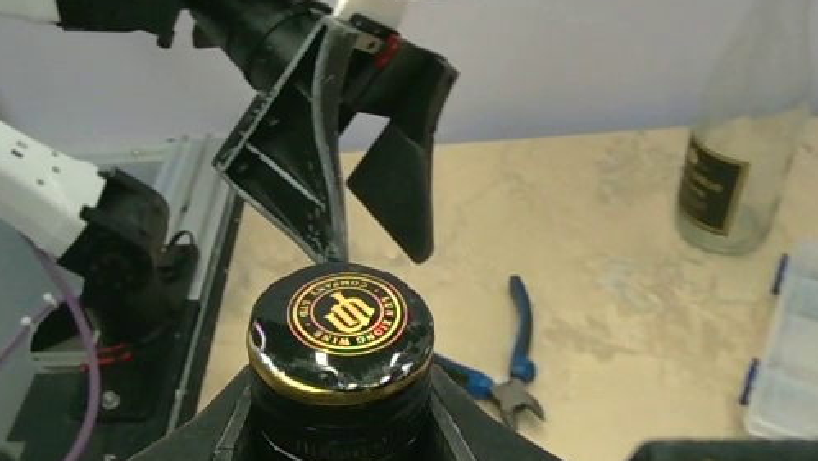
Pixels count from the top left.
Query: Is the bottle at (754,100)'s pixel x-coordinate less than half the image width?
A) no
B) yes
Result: A
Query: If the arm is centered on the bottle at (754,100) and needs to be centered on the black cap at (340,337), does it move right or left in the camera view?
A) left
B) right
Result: A
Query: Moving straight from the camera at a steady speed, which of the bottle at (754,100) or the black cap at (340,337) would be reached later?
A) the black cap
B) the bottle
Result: B
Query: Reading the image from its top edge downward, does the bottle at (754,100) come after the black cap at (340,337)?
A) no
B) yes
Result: A
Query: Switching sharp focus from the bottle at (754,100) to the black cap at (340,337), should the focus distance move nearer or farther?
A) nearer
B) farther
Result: A
